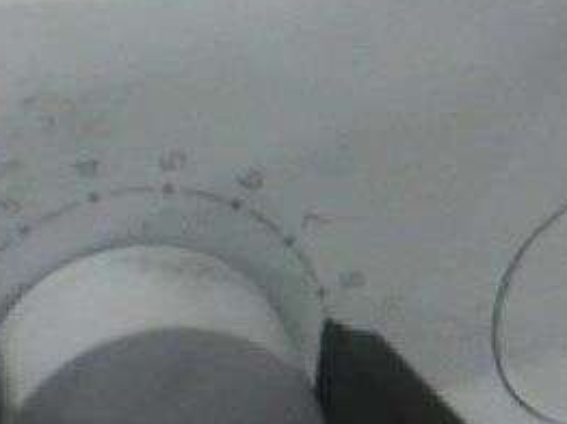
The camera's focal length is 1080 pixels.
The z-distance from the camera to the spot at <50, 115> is 11.3 cm.
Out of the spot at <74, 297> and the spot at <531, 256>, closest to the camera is the spot at <74, 297>.
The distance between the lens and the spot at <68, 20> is 11.0 cm.
